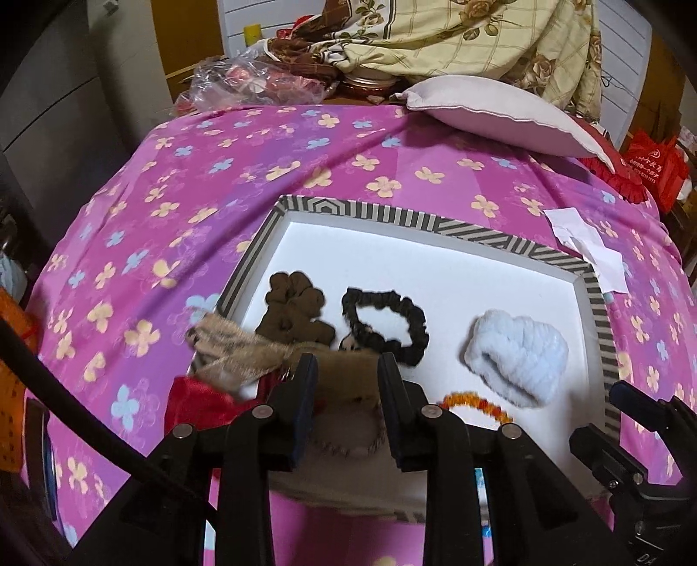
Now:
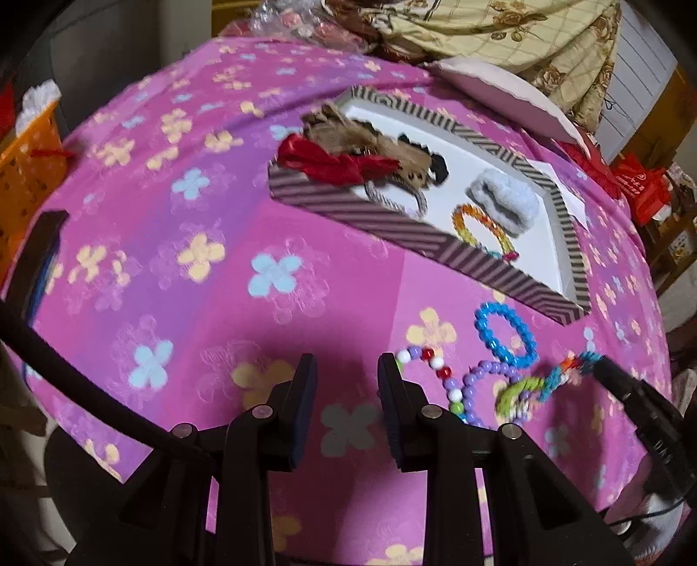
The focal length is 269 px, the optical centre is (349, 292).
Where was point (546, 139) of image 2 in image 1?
[559, 159]
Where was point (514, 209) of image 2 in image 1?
[528, 388]
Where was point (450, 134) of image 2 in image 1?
[433, 234]
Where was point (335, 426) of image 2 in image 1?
out of view
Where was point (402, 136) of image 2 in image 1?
[350, 292]
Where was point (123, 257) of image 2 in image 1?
[100, 482]
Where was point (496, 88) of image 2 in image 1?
[489, 115]
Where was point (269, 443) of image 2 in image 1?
on the gripper
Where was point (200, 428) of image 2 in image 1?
out of view
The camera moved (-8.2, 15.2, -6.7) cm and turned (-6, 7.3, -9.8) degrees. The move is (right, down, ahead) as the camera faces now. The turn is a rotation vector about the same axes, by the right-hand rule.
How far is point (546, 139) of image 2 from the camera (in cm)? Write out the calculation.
In image 1: (559, 159)
Lens distortion: too large to triangulate
Depth by eye ≈ 46.9 cm
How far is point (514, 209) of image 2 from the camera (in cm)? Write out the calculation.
In image 1: (528, 388)
Lens distortion: too large to triangulate
Depth by eye ≈ 22.9 cm
